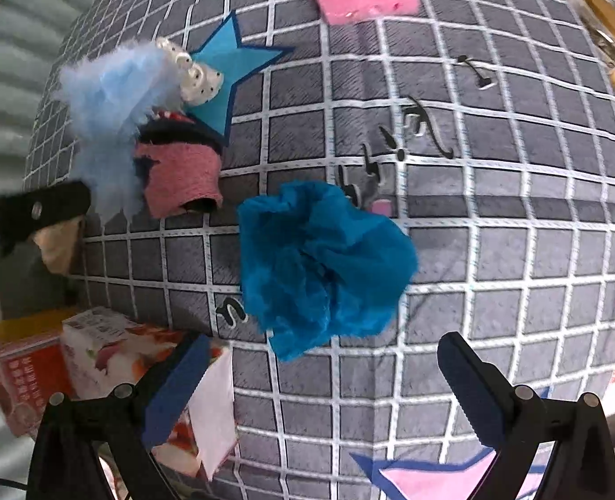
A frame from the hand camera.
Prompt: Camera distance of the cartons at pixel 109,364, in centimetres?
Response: 12.9 centimetres

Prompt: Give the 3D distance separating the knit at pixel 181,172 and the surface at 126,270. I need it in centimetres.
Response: 12.3 centimetres

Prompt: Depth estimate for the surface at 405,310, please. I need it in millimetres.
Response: 149 millimetres

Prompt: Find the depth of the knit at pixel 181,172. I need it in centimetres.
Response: 13.1 centimetres

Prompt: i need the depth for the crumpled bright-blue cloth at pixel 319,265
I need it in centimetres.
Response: 12.3 centimetres

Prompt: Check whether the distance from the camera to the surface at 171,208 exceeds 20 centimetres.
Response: no

